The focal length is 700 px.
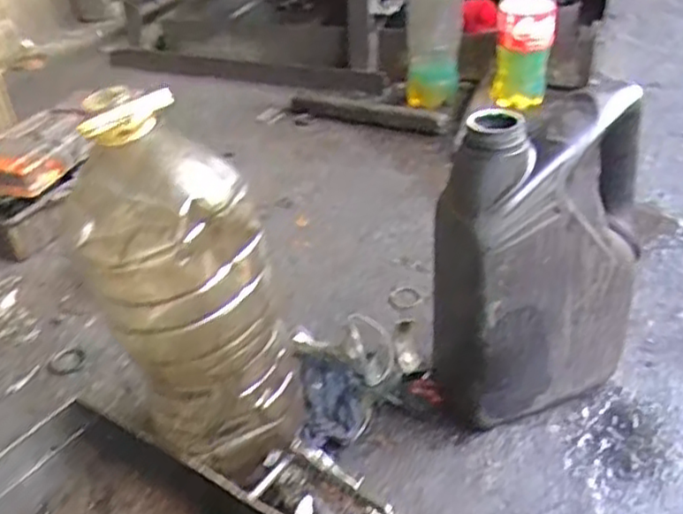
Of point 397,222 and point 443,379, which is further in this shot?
point 397,222

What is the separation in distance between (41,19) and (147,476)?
1831mm

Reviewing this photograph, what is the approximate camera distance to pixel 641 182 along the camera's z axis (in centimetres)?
117.1

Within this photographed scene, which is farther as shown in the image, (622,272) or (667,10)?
(667,10)

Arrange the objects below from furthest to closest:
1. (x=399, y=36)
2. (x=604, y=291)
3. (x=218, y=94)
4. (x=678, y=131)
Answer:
(x=218, y=94) > (x=399, y=36) > (x=678, y=131) > (x=604, y=291)

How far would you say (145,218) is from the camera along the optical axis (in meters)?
0.56

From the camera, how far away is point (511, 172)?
2.009ft

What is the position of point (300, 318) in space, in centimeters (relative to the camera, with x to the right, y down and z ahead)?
(-5.8, 8.9, 100.5)

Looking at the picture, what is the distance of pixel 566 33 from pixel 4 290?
4.313ft

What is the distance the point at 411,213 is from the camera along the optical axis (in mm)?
1143

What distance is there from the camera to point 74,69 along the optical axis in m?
1.90

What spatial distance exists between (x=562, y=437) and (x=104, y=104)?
572 millimetres

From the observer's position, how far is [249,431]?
0.71 metres

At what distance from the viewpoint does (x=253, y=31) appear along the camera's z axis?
5.578ft

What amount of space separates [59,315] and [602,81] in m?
1.30

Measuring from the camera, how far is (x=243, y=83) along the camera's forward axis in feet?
5.40

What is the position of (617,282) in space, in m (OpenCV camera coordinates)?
(0.289, 0.027, 0.737)

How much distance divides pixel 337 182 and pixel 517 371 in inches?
23.52

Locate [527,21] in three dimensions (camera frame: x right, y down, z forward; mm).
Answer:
(337, -425, 1273)

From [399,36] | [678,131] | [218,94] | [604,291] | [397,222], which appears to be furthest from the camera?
[218,94]

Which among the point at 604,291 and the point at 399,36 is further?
the point at 399,36

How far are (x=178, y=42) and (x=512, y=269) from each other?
1371mm

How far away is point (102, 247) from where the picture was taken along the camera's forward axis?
0.56 m
